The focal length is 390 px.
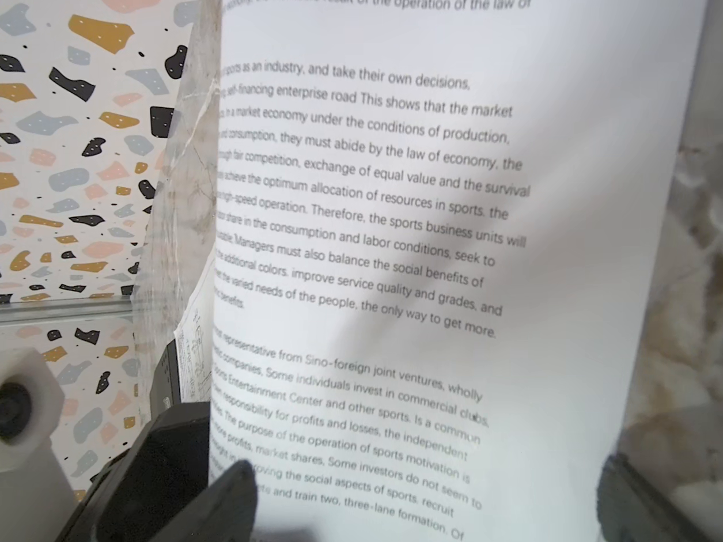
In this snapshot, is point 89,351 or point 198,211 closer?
point 198,211

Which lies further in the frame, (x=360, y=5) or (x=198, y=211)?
(x=198, y=211)

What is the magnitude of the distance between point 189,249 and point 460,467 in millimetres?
426

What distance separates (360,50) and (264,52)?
42 millimetres

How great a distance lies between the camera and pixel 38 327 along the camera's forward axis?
0.914m

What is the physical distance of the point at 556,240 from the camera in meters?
0.093

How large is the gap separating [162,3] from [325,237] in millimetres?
459

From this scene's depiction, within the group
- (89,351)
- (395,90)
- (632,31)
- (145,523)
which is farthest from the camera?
(89,351)

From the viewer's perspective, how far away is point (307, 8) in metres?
0.127

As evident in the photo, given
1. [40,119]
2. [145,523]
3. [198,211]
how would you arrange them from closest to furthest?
[145,523] → [198,211] → [40,119]

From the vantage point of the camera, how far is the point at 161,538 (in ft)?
0.258

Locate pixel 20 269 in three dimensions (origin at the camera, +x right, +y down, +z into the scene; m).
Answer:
(-0.589, -0.004, 0.803)

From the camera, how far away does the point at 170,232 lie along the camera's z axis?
22.29 inches

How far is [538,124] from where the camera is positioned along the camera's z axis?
0.091m

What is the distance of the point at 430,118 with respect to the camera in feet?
0.354

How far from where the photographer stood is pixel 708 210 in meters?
0.070

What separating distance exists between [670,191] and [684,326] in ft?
0.092

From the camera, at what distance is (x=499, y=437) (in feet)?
0.362

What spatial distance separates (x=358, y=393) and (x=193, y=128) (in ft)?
1.304

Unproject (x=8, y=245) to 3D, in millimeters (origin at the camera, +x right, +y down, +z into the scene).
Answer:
(-561, -41, 741)

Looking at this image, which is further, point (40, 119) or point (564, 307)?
point (40, 119)

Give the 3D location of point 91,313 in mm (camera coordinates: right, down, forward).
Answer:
(-562, 82, 947)

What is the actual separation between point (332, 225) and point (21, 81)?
1.832 ft
